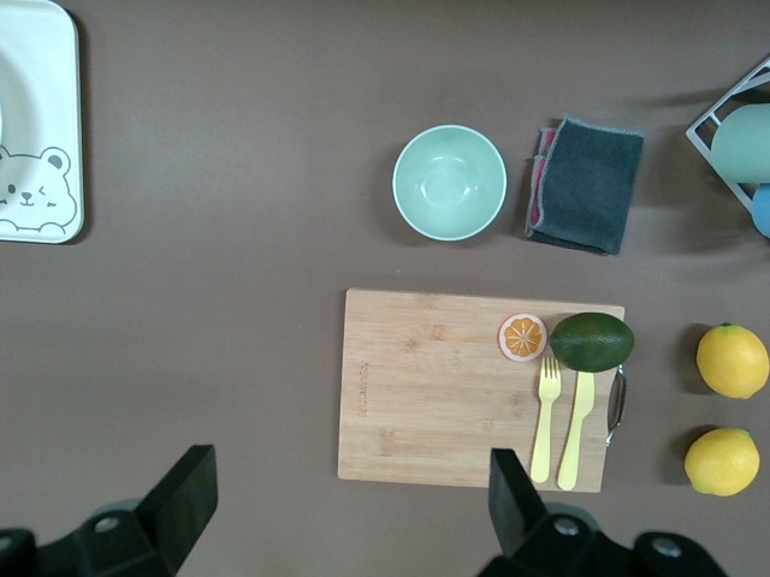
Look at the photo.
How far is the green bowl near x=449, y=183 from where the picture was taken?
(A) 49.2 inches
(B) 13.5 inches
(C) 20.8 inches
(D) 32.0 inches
C
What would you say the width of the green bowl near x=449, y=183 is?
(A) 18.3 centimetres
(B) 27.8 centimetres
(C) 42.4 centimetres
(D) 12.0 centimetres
D
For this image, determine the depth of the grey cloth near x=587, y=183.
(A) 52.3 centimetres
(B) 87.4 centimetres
A
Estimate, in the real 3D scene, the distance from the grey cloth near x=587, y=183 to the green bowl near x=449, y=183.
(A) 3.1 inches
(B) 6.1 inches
B
